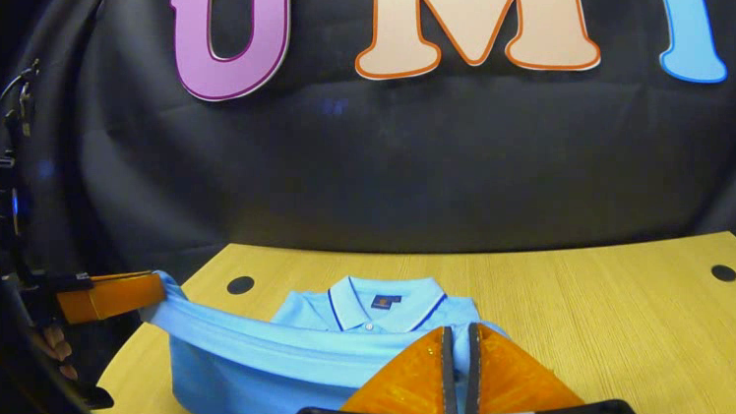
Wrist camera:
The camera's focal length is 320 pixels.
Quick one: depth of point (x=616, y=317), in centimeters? 28.5 cm.
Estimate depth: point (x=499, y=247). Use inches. 19.8 in.
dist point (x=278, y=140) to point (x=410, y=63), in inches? 9.9 in.
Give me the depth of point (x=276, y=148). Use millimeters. 508 mm.
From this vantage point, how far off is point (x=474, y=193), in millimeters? 466 mm.
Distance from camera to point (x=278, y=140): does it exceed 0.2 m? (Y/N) Y.
